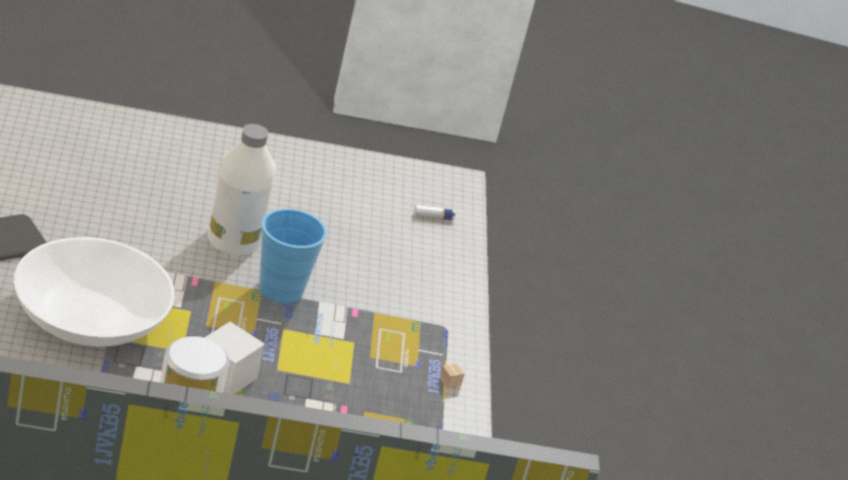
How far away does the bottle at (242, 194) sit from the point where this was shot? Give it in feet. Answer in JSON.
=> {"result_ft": 8.3}
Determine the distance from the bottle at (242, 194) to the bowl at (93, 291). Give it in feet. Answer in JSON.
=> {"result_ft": 0.7}
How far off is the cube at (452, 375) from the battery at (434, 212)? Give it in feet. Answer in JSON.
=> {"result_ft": 1.1}
